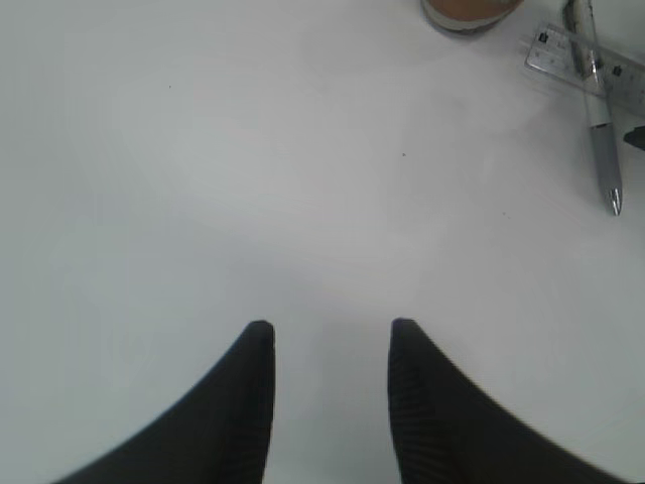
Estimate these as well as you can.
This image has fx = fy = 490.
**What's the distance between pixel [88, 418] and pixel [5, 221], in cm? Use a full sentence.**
Pixel [88, 418] and pixel [5, 221] sit about 12 centimeters from each other.

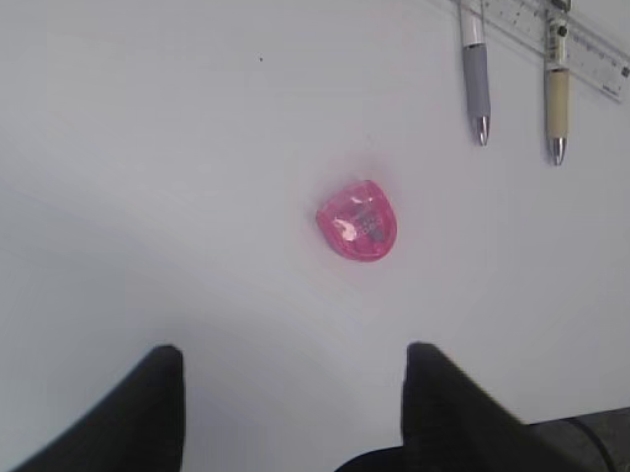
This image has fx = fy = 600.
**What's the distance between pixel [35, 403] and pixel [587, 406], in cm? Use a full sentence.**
Pixel [35, 403] and pixel [587, 406] sit about 32 centimeters from each other.

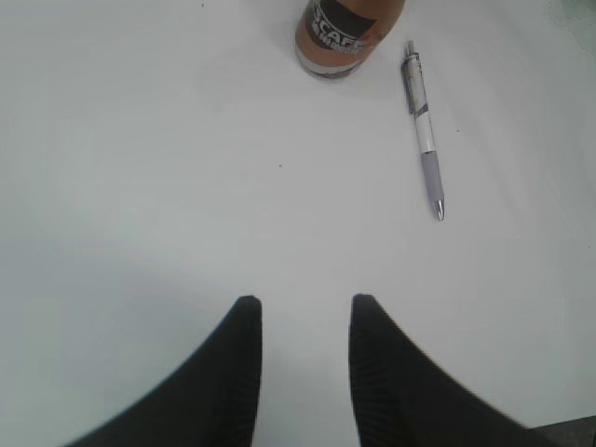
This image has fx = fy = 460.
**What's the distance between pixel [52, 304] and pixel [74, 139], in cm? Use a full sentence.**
Pixel [52, 304] and pixel [74, 139] sit about 11 centimeters from each other.

